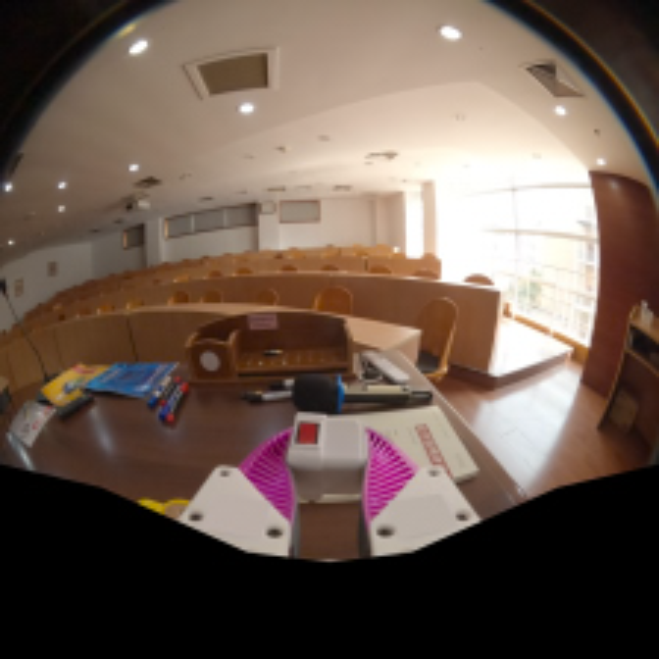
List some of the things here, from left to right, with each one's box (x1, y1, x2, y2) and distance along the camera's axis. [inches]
yellow object: [138, 497, 188, 518], 7.7 in
wooden chair: [168, 291, 188, 306], 119.5 in
wooden desk organizer: [185, 312, 353, 382], 24.2 in
wooden chair: [256, 288, 279, 306], 106.3 in
black microphone: [291, 374, 432, 415], 17.8 in
wooden chair: [312, 285, 353, 315], 101.7 in
white paper booklet: [359, 406, 480, 482], 14.5 in
wooden chair: [415, 297, 459, 385], 75.6 in

